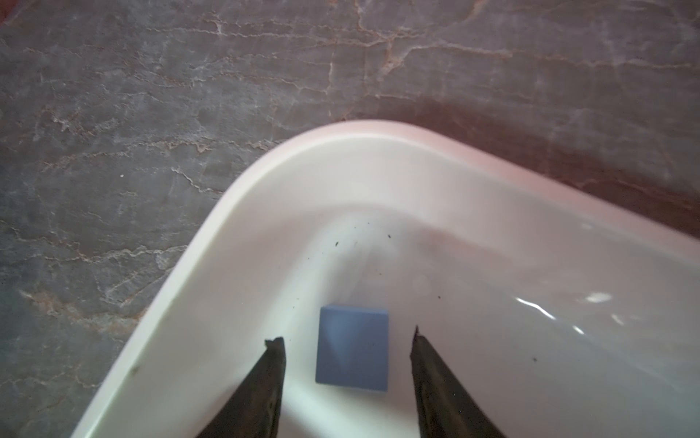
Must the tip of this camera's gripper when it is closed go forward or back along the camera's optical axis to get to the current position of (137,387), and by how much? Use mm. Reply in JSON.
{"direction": "back", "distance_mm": 27}

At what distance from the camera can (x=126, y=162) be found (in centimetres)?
17.1

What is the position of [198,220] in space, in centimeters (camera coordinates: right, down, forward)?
(-9.0, 0.3, 15.1)

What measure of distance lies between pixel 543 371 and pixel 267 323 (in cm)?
11.9

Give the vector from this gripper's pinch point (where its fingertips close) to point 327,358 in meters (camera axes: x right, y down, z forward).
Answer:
(-0.008, 0.006, 0.008)

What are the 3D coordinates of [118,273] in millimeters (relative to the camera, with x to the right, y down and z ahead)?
(-139, 34, 151)

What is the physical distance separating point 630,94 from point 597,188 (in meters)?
0.054

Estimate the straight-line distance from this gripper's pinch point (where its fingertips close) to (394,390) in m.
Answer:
0.034

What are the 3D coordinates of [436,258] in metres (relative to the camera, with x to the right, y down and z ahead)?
(0.044, 0.019, 0.118)

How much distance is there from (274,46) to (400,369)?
20.3 cm

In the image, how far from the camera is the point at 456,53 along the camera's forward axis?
15.0 cm

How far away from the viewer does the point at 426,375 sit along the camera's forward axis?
0.079 m

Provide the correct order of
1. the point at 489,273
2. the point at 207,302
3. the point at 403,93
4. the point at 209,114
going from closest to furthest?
the point at 207,302
the point at 489,273
the point at 403,93
the point at 209,114

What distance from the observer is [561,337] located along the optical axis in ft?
0.337

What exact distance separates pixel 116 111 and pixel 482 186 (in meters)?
0.249

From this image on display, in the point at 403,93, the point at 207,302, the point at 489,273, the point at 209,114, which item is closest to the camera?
the point at 207,302

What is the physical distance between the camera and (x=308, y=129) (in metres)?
0.154

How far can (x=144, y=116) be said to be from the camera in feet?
0.587

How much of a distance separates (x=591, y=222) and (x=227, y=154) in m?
0.173

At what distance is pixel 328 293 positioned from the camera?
0.405 feet

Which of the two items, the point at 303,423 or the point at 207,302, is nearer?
the point at 207,302

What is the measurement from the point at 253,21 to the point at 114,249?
6.95 inches

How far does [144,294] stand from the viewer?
0.474 feet

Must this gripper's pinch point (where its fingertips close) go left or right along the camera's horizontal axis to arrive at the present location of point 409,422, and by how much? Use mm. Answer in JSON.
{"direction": "right", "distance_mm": 27}

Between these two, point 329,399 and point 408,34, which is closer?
point 329,399

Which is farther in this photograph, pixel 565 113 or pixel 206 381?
pixel 565 113

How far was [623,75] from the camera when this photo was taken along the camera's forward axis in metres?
0.130
